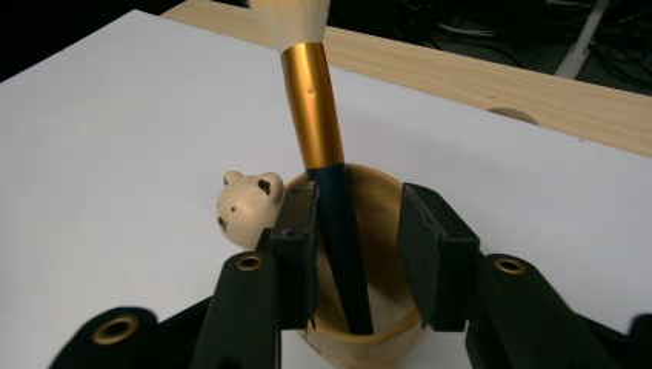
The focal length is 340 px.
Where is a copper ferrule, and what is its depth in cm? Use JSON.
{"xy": [308, 88], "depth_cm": 10.5}
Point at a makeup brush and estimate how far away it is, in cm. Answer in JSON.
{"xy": [291, 19], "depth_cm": 9.9}
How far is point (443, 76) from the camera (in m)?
0.326
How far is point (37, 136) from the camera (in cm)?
34.6
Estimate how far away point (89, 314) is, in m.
0.210
